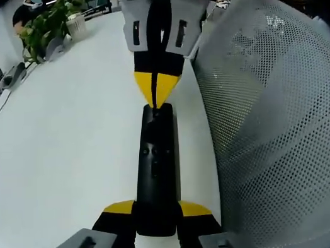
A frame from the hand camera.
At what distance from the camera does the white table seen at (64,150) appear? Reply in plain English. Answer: In this image, the depth of the white table seen at (64,150) is roughly 16.2 centimetres.
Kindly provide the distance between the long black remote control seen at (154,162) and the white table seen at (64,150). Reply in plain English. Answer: The direct distance between the long black remote control seen at (154,162) and the white table seen at (64,150) works out to 15.1 centimetres.
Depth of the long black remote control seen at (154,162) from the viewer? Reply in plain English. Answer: The long black remote control seen at (154,162) appears at a camera distance of 12.7 centimetres.
